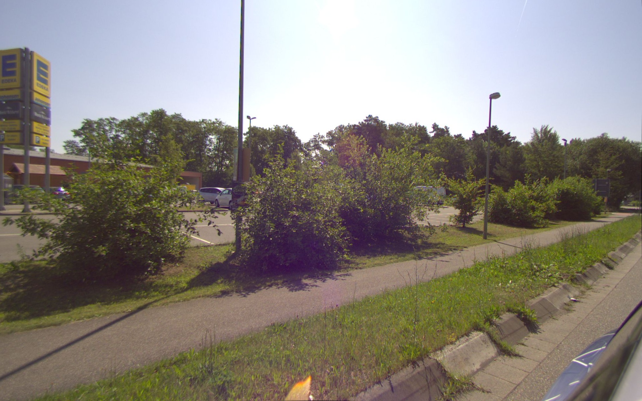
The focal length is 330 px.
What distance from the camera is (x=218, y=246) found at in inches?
384

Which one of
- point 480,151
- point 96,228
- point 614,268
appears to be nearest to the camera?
point 96,228

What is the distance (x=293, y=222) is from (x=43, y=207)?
4.89 metres

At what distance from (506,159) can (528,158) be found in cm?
370

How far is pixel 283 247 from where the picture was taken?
785 centimetres

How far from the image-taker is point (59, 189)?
22.7 ft

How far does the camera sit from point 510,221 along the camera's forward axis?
2282 centimetres

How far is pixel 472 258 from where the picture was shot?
9.24 meters

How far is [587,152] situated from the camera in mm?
68013

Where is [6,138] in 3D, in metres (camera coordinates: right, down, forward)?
(-15.73, -2.83, 16.85)

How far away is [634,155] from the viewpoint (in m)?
61.7

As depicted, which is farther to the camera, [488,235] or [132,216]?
[488,235]

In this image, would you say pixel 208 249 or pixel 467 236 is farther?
pixel 467 236

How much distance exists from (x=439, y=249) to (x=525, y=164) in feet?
212

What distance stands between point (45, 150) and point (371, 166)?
17.9 metres

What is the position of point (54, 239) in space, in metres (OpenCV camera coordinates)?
(-5.30, 0.83, 6.69)

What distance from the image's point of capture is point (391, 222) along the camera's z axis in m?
13.1

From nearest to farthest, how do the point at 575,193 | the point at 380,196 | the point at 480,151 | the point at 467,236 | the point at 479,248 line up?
the point at 479,248 → the point at 380,196 → the point at 467,236 → the point at 575,193 → the point at 480,151

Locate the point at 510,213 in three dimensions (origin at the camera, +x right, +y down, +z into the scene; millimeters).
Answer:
(12968, 1089, 22190)

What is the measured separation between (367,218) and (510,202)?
51.5 feet

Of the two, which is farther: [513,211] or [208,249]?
[513,211]

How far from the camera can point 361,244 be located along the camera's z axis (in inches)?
459

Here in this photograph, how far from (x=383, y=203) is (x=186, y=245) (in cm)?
751
